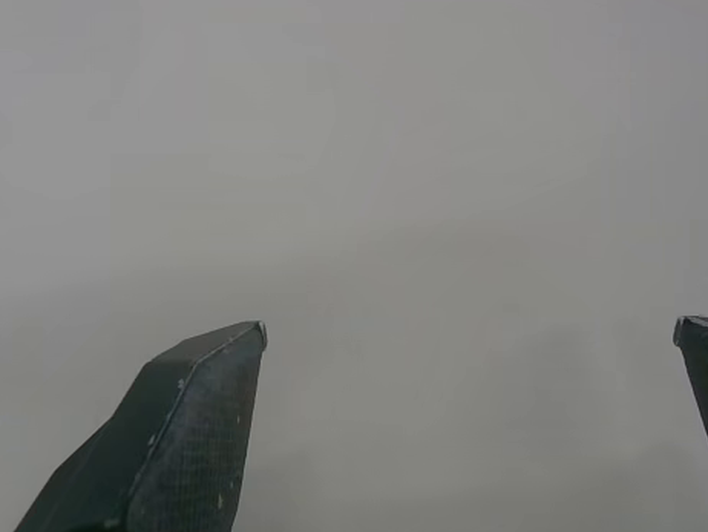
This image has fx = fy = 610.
Estimate how far from the lens the point at [152, 497] is.
~6.1 cm
Find the depth of the point at [167, 491].
~6.3 cm
The point at [189, 531] or the point at [701, 354]: which one is farther away from the camera?
The point at [701, 354]
Estimate, in the real 3D scene, the distance from the point at [701, 354] to the point at [167, 491].
~7.9 cm
The point at [152, 497] from the point at [169, 525], distance?
~0.5 cm
